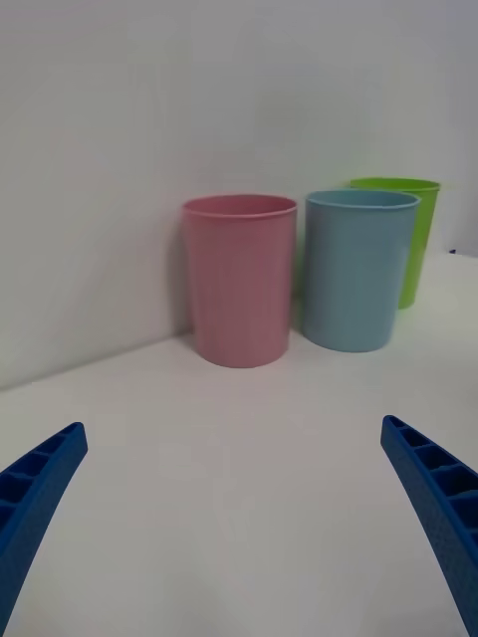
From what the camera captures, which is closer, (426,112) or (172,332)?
(172,332)

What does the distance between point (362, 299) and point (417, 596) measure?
369 mm

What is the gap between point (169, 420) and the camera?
475 millimetres

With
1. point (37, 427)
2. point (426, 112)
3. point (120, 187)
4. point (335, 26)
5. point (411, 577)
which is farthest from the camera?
point (426, 112)

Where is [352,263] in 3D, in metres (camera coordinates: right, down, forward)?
(0.160, -0.080, 0.547)

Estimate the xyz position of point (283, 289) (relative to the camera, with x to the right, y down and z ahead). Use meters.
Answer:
(0.064, -0.044, 0.550)

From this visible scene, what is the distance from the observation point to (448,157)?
897mm

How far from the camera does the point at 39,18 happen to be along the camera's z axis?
16.41 inches

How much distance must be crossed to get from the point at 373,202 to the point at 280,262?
0.23 metres

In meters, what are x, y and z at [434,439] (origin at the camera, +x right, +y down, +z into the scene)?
(0.220, 0.133, 0.434)

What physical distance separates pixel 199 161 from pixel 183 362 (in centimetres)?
29.9

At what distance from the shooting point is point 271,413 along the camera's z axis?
483 mm

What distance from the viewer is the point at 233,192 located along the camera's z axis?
2.043 feet

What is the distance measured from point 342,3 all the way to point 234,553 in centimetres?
75.7

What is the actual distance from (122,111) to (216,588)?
52.7cm

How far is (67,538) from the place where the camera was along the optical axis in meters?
0.34

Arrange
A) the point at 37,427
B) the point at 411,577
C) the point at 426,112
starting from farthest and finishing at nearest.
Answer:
the point at 426,112
the point at 37,427
the point at 411,577

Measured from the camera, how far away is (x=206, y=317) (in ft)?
1.83

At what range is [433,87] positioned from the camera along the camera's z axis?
0.78 m

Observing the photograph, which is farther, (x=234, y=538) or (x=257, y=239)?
(x=257, y=239)

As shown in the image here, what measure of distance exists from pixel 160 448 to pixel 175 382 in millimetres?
125

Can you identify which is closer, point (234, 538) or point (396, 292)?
point (234, 538)

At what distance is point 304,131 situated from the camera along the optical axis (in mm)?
652
